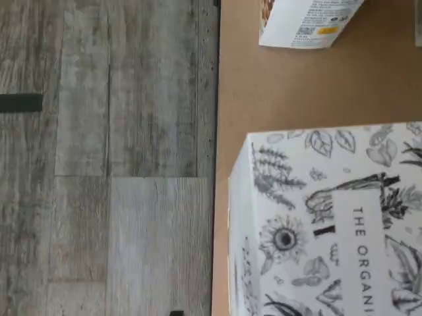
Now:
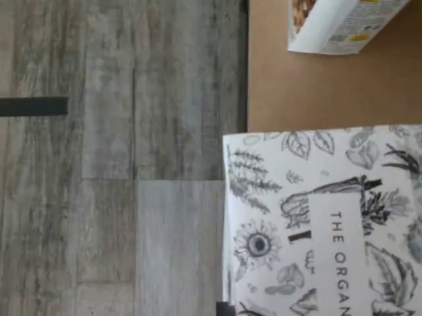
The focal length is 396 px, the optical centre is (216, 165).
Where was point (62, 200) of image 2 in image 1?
[35, 197]
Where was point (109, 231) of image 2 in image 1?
[81, 228]
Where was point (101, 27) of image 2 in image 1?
[77, 23]
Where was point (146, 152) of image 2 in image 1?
[121, 149]
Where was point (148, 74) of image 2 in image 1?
[123, 70]
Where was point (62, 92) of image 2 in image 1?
[38, 89]
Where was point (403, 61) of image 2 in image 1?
[376, 55]
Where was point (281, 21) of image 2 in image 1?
[252, 15]
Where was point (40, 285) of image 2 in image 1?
[12, 282]
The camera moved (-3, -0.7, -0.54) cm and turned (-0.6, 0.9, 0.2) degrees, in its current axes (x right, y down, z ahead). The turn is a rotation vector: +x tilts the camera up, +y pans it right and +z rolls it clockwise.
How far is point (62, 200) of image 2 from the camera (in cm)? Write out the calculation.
Match in image 1: (35, 197)
Lens distortion: small
Corrected for the turn = (35, 197) rotated by (0.6, -0.9, -0.2) degrees = (28, 194)
Parallax in x = 28 - 62 = -34 px
Pixels from centre = 28 - 216 = -188 px
Depth = (focal length × move right - pixels from centre × move ahead) / parallax = (396 × (-3) - (-188) × (-0.54)) / (-34) = (-1188 - 101.52) / (-34) = -1289.52 / (-34) = 37.9 cm
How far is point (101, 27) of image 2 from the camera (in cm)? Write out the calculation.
Match in image 1: (77, 23)
Lens distortion: small
Corrected for the turn = (77, 23) rotated by (0.6, -0.9, -0.2) degrees = (69, 18)
Parallax in x = 69 - 101 = -32 px
Pixels from centre = 69 - 216 = -147 px
Depth = (focal length × move right - pixels from centre × move ahead) / parallax = (396 × (-3) - (-147) × (-0.54)) / (-32) = (-1188 - 79.38) / (-32) = -1267.38 / (-32) = 39.6 cm
